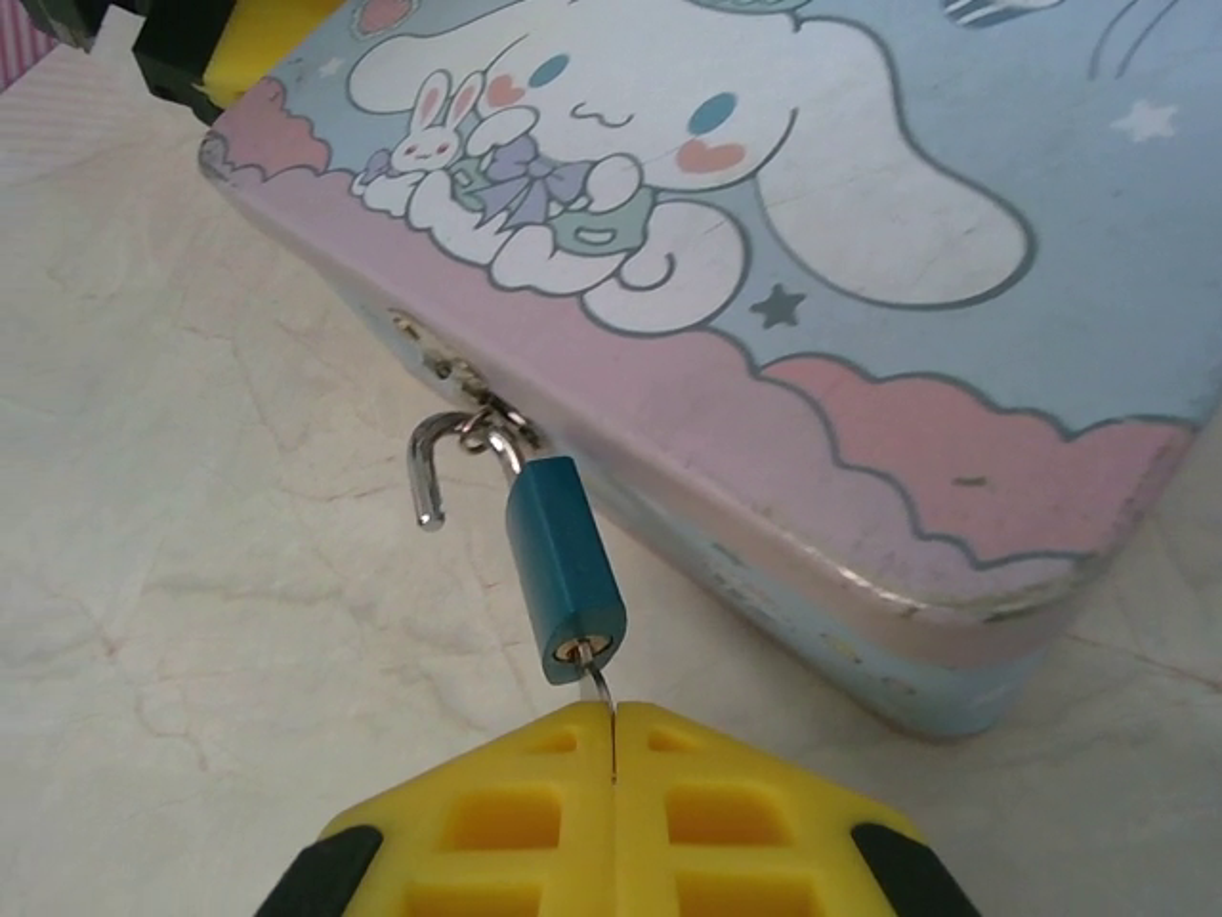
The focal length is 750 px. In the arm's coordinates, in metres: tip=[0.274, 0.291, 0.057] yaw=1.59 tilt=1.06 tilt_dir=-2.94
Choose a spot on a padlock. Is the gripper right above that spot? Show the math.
Padlock: at (575, 602)
Where the gripper would land: (697, 799)
Offset right in the image ≈ -0.001 m
Offset up in the image ≈ 0.015 m
Image right, in the arm's axes = (cos(yaw), sin(yaw)) = (cos(1.59), sin(1.59)) = (-0.019, 1.000)
Image up, in the arm's axes = (-sin(yaw), cos(yaw)) = (-1.000, -0.019)
Move = offset right · image right + offset up · image up = -0.001 · (-0.019, 1.000) + 0.015 · (-1.000, -0.019) = (-0.015, -0.001) m
Target = tip + move = (0.274, 0.291) + (-0.015, -0.001) = (0.259, 0.290) m
Distance to move = √((-0.015)² + (-0.001)²) = 0.015 m
Lined up (within 0.02 m)? 0.015 < 0.02, so yes
